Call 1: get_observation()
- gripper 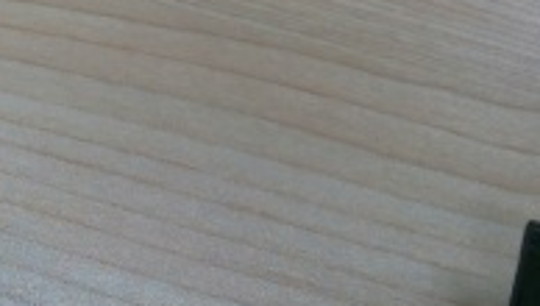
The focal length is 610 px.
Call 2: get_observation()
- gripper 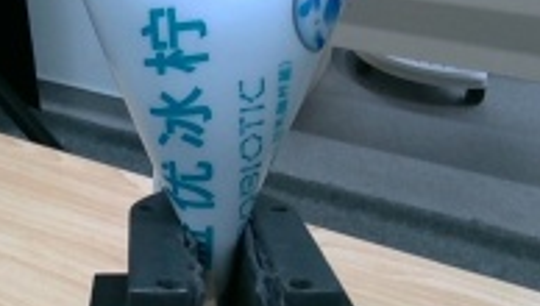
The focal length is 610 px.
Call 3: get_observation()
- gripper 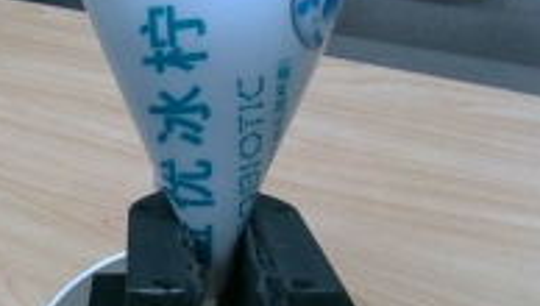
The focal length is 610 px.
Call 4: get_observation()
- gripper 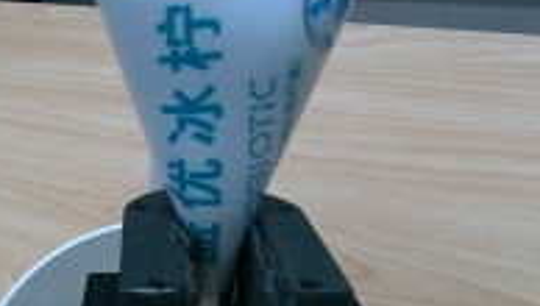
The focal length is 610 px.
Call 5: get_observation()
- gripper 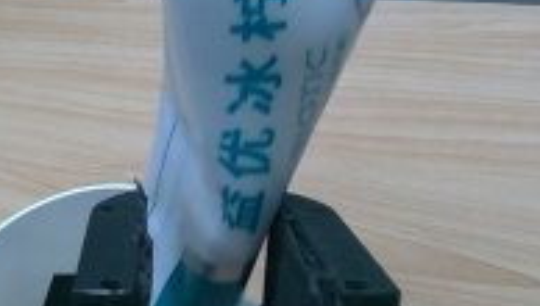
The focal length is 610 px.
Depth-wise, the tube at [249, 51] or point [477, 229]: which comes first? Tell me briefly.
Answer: The nearer one is the tube at [249, 51].
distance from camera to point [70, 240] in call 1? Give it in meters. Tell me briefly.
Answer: Roughly 0.101 m from the viewpoint.
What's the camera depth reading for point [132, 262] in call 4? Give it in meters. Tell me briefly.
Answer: It's 0.079 m away.
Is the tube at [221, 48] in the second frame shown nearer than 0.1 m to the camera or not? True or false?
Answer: true
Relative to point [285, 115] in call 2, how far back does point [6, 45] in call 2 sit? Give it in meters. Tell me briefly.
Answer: Point [6, 45] in call 2 is farther by 1.403 m.
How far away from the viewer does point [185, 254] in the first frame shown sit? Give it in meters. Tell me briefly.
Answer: 0.104 m.
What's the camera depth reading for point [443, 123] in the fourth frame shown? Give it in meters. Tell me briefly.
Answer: Somewhere near 0.328 m.
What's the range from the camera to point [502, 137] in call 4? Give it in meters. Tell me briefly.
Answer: Maybe 0.317 m.
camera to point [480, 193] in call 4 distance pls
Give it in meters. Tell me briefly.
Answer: It's about 0.291 m away.
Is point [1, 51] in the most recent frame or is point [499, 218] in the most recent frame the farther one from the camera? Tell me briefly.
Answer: Point [1, 51] in the most recent frame is more distant.
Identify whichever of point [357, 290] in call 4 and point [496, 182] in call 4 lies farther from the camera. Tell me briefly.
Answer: Point [496, 182] in call 4 is farther.
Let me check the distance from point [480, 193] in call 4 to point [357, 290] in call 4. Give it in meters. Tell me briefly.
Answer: About 0.077 m.
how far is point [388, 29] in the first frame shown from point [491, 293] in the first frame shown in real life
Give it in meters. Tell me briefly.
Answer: Looks like 0.058 m.
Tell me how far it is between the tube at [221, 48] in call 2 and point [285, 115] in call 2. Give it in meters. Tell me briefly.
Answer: Roughly 0.014 m in a straight line.
